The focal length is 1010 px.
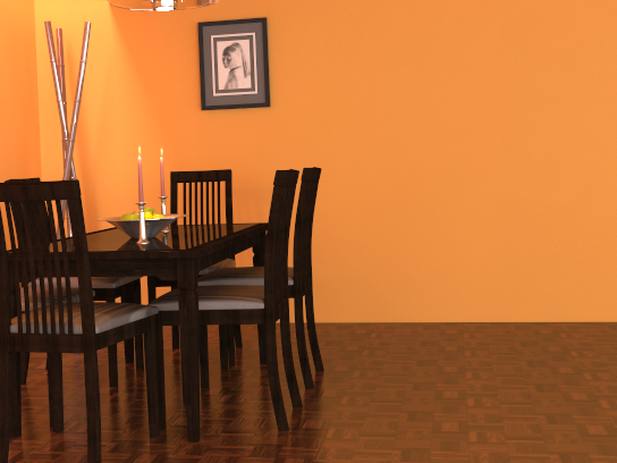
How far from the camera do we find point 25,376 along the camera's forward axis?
3.87 m

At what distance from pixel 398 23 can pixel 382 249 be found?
1.13 meters

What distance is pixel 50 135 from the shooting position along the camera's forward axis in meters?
5.30

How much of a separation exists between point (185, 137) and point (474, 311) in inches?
66.9

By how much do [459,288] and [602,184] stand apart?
2.75 ft

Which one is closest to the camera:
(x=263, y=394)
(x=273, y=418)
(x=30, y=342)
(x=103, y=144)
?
(x=30, y=342)

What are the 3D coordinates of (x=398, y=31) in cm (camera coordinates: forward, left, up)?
(500, -45, 99)

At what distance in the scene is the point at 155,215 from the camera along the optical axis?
3.50m

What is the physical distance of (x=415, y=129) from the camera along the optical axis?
198 inches

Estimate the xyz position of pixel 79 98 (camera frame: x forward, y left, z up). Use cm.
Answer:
(494, 114, 67)

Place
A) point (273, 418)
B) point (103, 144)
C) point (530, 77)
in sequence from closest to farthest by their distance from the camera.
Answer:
point (273, 418) < point (530, 77) < point (103, 144)

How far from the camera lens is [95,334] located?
2.75 m

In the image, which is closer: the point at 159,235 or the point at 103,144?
the point at 159,235

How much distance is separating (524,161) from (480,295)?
687 mm

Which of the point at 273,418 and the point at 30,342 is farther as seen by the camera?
the point at 273,418

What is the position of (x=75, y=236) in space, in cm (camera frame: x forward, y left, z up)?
(268, 63, -1)

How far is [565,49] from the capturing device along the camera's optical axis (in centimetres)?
490

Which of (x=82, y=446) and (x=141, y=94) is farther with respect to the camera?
(x=141, y=94)

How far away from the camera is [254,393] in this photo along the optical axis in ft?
12.0

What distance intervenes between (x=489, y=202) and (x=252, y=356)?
1.48 meters

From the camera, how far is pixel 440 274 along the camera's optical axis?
200 inches

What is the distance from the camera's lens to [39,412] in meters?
3.42

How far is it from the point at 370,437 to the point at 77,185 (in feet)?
3.78
